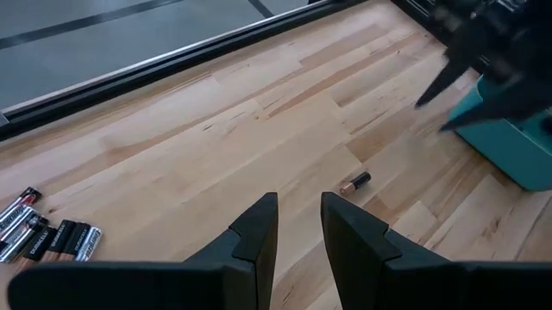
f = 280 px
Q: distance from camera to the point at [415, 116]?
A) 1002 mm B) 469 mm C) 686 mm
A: B)
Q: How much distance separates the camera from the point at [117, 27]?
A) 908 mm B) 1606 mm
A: B)
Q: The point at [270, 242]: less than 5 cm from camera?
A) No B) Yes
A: A)
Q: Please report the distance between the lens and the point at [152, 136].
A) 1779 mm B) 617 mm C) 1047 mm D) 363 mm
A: D)
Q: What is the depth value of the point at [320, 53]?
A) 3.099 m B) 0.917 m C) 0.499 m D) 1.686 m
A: C)
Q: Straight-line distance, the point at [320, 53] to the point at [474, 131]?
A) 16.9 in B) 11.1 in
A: B)
